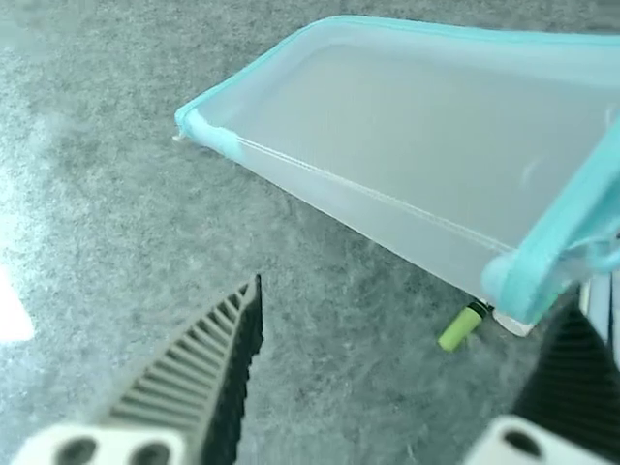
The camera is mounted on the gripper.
The range from the camera to pixel x=590, y=386 is eight centimetres.
Relative to the camera, pixel x=122, y=51 sits at a depth of twenty-five centimetres.
Seen from the camera, pixel x=377, y=441 lies at a depth of twenty-two centimetres.
